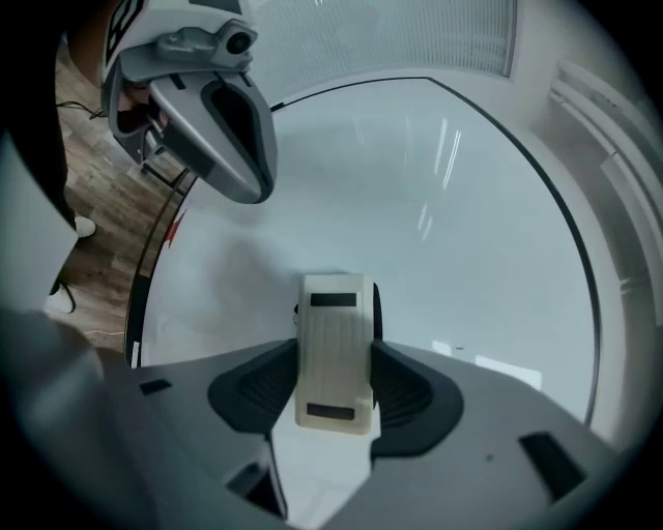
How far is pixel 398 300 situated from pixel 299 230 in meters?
0.131

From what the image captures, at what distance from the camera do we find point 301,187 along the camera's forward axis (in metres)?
0.209

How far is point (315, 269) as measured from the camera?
0.155 metres

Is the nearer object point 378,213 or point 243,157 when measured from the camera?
point 243,157

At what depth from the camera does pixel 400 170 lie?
0.560ft

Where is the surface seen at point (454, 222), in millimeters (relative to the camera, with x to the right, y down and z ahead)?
(118, -41, 128)

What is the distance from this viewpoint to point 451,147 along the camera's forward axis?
0.162 m

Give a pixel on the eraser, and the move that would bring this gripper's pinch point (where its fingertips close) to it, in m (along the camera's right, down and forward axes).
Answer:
[334,351], offset (0.007, 0.003, -0.014)

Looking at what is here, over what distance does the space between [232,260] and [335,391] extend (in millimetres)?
209

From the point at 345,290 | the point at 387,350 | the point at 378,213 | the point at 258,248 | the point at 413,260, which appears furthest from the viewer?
the point at 258,248

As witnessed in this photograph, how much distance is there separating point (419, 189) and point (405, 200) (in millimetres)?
23

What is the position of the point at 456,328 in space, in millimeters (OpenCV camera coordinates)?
(96, 51, 99)

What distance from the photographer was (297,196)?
0.205m

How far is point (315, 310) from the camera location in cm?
10.1

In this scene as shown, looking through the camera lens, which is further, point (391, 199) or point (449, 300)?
point (391, 199)

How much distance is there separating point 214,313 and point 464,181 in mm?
361

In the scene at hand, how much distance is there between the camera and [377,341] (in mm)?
94

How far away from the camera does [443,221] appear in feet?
0.433
